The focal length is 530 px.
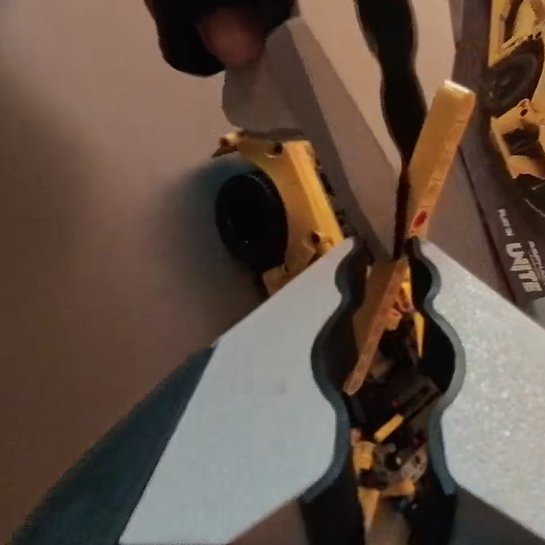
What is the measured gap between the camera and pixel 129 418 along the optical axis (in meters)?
0.087

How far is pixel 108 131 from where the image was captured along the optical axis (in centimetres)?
27.5

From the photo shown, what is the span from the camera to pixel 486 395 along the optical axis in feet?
0.255

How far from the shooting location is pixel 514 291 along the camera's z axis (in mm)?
509

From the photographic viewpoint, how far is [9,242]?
0.753ft

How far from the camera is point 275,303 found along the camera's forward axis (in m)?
0.110

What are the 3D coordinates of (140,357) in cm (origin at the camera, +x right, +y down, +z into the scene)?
(-5.2, 3.8, 24.5)

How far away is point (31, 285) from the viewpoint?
22.9cm

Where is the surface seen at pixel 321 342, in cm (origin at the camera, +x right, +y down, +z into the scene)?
(1.0, 1.3, 9.6)

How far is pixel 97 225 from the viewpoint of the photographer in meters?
0.254

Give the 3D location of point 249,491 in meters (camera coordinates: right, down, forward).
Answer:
(-0.002, 0.029, 0.071)

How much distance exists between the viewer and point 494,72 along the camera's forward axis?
508 millimetres
